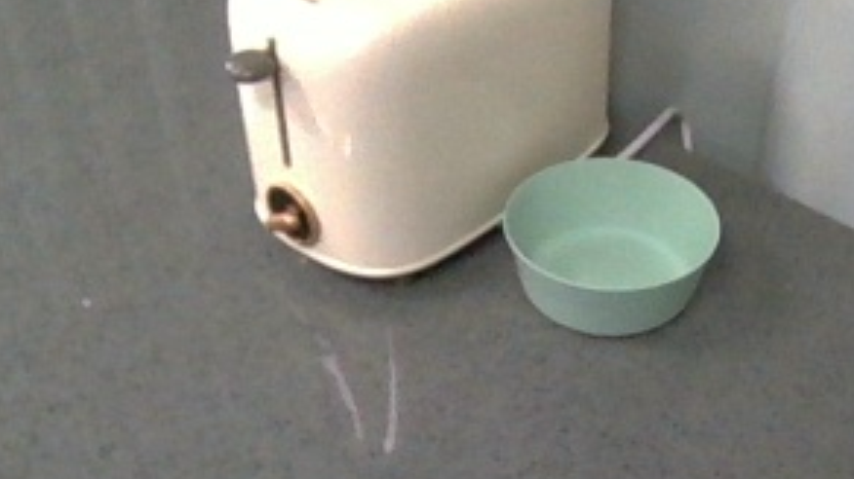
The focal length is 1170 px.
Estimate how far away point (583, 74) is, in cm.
69.7
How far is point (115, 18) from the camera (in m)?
0.895
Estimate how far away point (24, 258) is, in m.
0.688
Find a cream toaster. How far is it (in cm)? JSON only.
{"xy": [410, 83], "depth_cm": 58.4}
